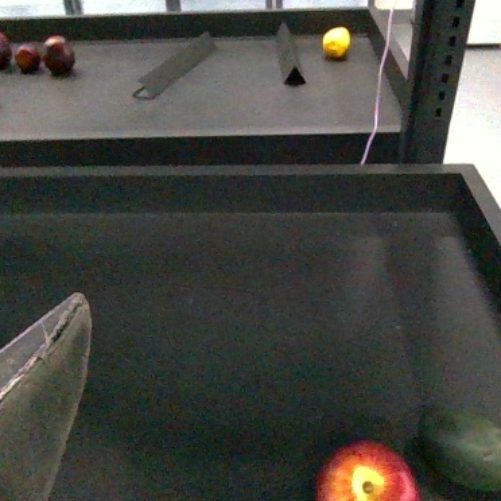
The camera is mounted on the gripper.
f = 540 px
Straight-line distance, gripper fingertips to the dark green avocado? A rough figure will do.
~430 mm.
The apple sits on which side of the fingers, left or right?
Right.
Along the approach direction, how far is the apple past the fingertips? A rough figure will do.
~167 mm.
In the gripper's frame of reference, is the apple up or down from the jaws' axis, and how much? A rough figure will do.
321 mm down.
